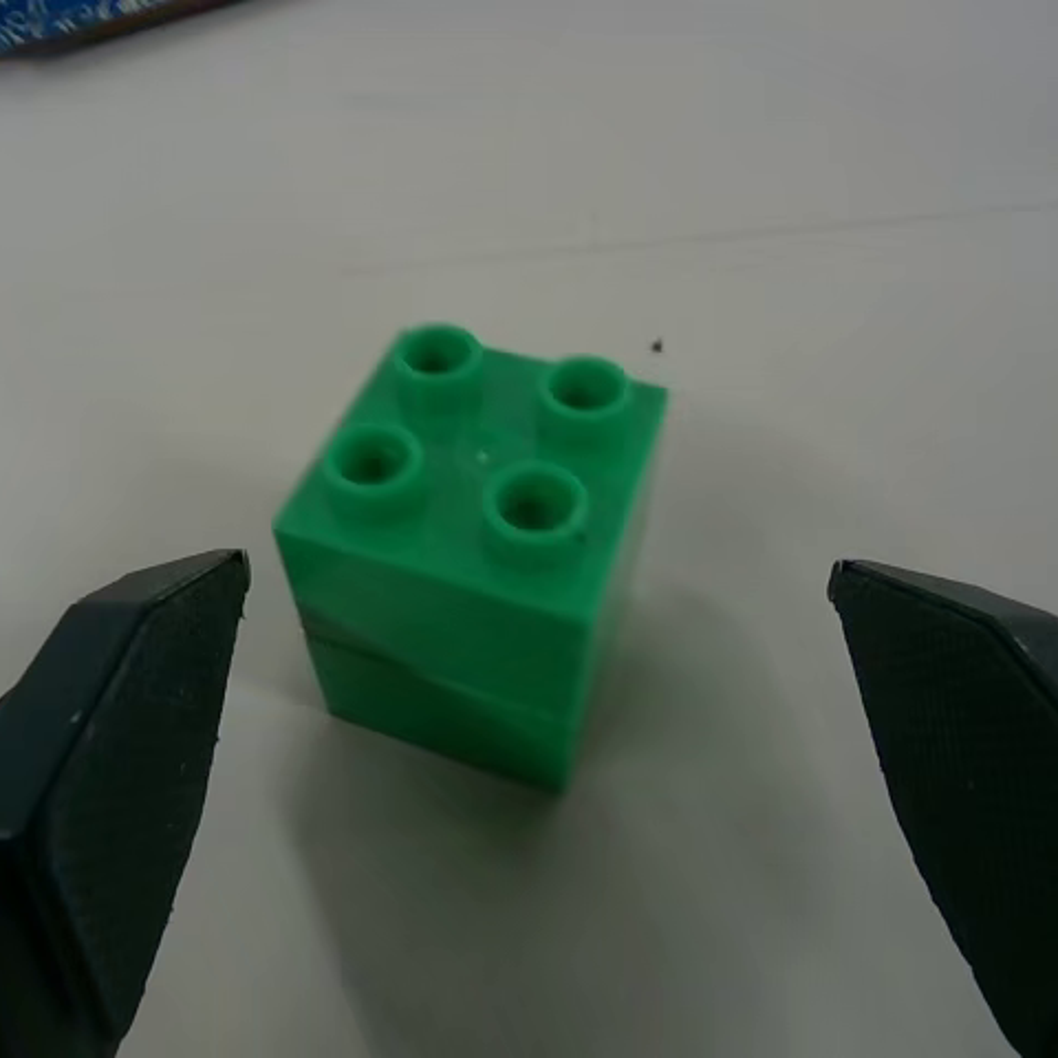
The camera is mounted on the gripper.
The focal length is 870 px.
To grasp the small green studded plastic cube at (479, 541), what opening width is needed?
3.6cm
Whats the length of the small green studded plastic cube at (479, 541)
5.1cm
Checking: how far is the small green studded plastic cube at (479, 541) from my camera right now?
8.9cm
